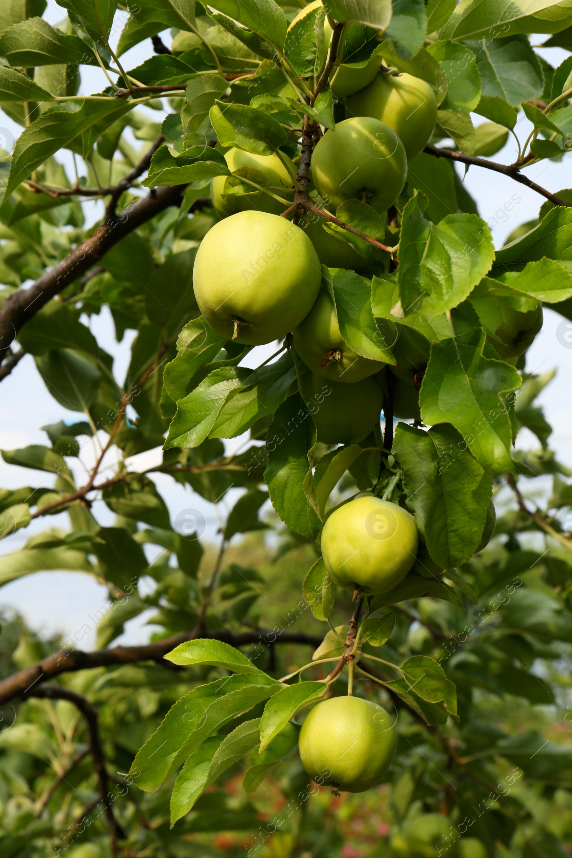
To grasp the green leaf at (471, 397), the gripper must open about 2.2 inches.
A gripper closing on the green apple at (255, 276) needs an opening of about 2.9 inches.
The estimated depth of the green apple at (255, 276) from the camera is 21.4 inches.
